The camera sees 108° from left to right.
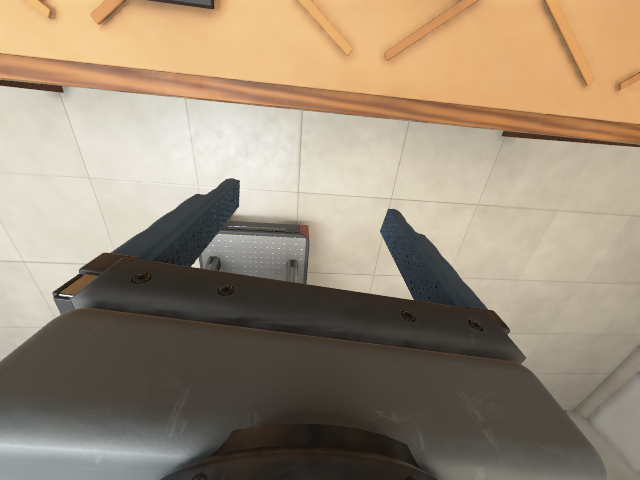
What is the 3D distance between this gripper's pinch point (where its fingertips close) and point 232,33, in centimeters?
31.4

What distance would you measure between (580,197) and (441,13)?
1.65 m

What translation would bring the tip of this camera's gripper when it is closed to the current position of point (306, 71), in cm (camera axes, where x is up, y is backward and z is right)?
(22.7, -14.9, -1.5)

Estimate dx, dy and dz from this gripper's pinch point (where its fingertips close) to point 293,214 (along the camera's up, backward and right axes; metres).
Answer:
(0.110, -1.064, -0.139)

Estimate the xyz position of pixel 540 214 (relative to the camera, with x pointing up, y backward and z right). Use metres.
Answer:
(0.149, -1.364, 1.285)

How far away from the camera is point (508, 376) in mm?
63

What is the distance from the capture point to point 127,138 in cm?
105.7

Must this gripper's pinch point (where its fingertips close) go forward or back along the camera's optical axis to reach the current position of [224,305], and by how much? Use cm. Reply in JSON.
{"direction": "back", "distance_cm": 14.1}

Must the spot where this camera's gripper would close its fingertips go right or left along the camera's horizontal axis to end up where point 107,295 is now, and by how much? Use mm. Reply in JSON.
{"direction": "left", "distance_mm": 50}

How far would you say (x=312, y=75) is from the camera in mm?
358

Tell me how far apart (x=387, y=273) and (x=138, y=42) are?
1.43 metres

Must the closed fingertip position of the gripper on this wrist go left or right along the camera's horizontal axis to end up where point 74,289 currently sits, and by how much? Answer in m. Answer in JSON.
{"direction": "left", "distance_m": 0.071}

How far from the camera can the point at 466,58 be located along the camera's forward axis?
14.19 inches

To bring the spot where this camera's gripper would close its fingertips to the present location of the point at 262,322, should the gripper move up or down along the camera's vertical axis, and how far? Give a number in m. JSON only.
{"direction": "down", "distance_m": 0.051}

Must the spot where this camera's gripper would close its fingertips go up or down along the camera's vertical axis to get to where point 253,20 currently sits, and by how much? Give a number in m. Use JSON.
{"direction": "up", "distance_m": 0.276}

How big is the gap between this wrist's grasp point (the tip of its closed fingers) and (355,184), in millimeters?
1060

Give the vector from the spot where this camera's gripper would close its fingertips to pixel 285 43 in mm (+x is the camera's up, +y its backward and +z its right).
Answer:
(256, -133, -45)

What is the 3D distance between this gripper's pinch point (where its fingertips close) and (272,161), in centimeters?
102.4

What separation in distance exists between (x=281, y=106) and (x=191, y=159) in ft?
3.05

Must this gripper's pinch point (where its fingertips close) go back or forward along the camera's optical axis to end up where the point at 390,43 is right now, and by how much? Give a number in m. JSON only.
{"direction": "forward", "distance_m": 0.140}
